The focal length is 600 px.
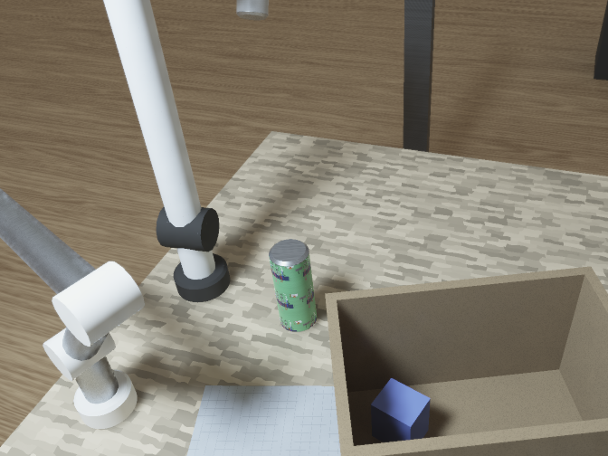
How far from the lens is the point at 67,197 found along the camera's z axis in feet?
8.037

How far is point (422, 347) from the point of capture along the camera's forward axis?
0.712 metres

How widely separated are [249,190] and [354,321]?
0.518m

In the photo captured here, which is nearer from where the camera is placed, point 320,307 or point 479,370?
point 479,370

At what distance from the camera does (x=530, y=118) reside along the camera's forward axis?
2.607 m

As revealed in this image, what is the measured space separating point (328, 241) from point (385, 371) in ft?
1.021

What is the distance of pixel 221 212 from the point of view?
109.1cm

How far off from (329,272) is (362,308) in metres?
0.276

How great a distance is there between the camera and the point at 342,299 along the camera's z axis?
65.5cm

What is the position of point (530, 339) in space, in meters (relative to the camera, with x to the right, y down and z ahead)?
(0.274, 0.135, 0.712)

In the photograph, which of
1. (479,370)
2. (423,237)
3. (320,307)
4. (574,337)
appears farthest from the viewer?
(423,237)

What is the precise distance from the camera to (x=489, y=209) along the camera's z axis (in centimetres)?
102.4

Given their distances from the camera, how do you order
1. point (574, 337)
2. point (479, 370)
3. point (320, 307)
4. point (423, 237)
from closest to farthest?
point (574, 337)
point (479, 370)
point (320, 307)
point (423, 237)

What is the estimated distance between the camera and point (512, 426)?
696mm

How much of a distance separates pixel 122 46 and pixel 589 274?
0.580 m

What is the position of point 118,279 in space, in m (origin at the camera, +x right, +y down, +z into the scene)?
(-0.164, 0.045, 0.543)

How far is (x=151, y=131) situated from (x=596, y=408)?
0.613m

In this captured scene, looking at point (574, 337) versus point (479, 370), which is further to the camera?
point (479, 370)

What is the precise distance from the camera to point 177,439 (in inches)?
28.98

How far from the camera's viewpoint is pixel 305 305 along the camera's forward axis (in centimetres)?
81.7

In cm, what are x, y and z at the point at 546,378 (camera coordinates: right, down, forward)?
(30.7, 19.1, 74.3)

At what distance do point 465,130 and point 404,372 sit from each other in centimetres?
202.0
